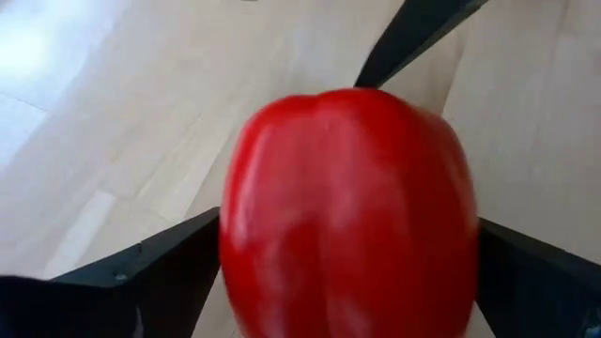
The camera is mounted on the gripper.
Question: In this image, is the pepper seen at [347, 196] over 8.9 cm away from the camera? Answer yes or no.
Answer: no

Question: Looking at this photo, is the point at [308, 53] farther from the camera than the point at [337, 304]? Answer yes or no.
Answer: yes

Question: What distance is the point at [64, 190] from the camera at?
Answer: 14.2 cm

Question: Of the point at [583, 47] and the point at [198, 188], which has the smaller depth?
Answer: the point at [198, 188]

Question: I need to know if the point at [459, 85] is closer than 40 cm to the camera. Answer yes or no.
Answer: yes

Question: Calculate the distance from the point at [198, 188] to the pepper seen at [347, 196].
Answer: 9.5 cm

